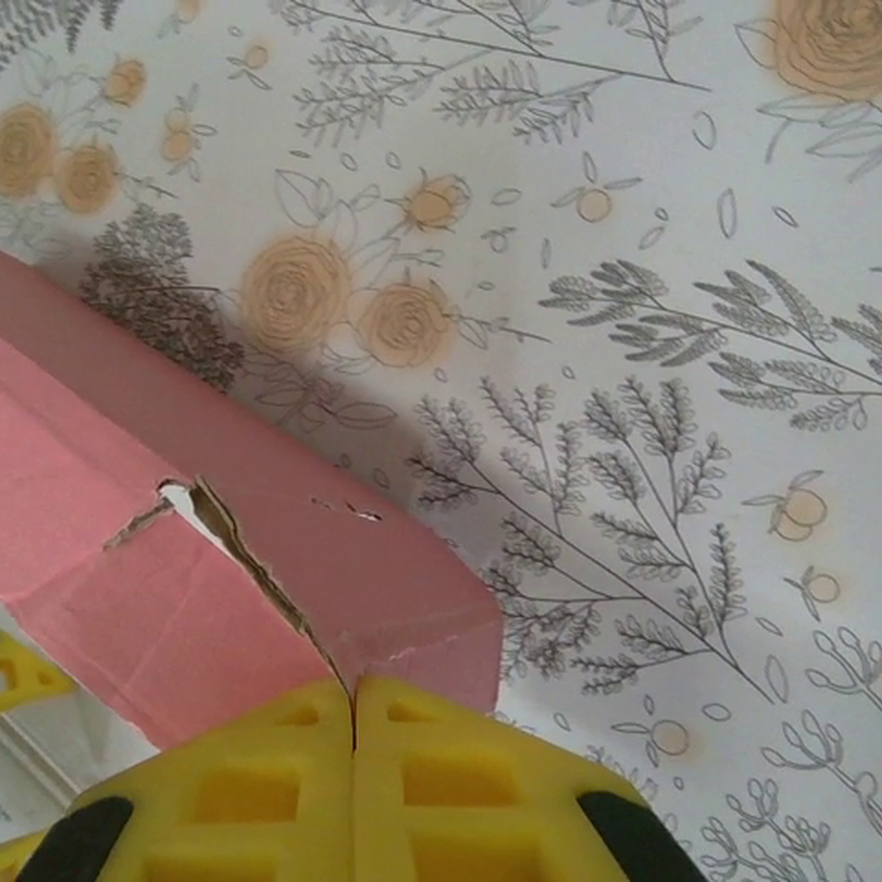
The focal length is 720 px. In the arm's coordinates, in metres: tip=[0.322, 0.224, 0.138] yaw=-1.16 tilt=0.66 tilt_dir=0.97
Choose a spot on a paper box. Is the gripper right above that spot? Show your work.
Paper box: pixel (13, 418)
Spot straight below the gripper: (512, 605)
Offset right in the picture ≈ -0.056 m
Offset up in the picture ≈ 0.043 m
Picture right, in the arm's axes = (cos(yaw), sin(yaw)) = (cos(-1.16), sin(-1.16)) = (0.399, -0.917)
Picture up, in the arm's axes = (-sin(yaw), cos(yaw)) = (0.917, 0.399)
Move = offset right × picture right + offset up × picture up = -0.056 × (0.399, -0.917) + 0.043 × (0.917, 0.399) = (0.017, 0.069) m
Target = tip + move = (0.322, 0.224) + (0.017, 0.069) = (0.339, 0.293) m
Distance to move = √(0.017² + 0.069²) = 0.071 m
Lined up (within 0.02 m)? 0.071 ≥ 0.02, so no
